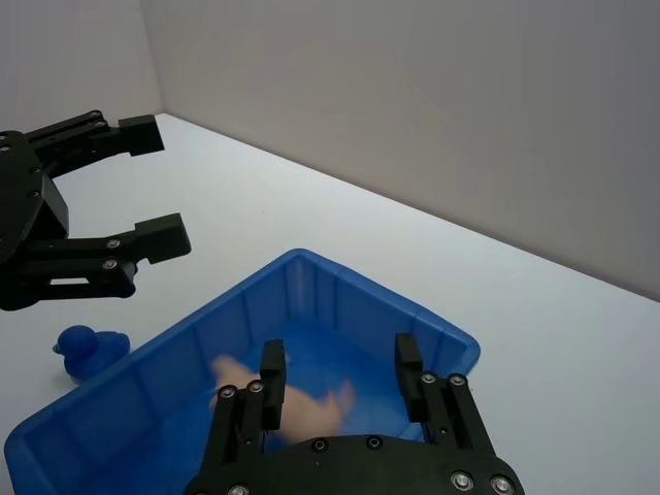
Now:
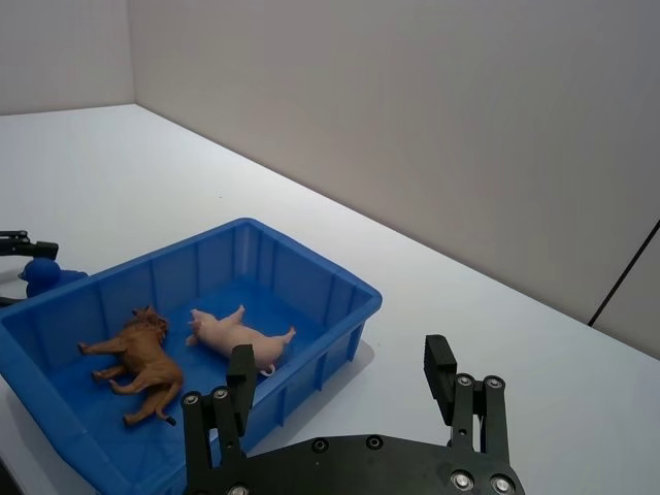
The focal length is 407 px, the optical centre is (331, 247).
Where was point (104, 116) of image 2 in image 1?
hidden
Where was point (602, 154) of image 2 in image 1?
out of view
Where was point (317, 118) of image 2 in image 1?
[362, 105]
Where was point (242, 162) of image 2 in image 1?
[284, 165]
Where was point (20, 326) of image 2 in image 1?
[50, 434]
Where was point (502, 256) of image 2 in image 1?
[606, 247]
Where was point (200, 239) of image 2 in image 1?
[246, 286]
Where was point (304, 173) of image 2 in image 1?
[354, 170]
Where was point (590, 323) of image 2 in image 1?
out of view
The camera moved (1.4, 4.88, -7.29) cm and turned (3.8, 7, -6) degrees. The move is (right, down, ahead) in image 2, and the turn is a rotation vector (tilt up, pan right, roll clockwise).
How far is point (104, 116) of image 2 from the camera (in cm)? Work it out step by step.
In image 1: hidden, so can't triangulate
Depth by eye ≈ 74.1 cm
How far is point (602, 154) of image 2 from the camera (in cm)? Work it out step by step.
In image 1: out of view, so can't triangulate
Depth by eye ≈ 45.9 cm
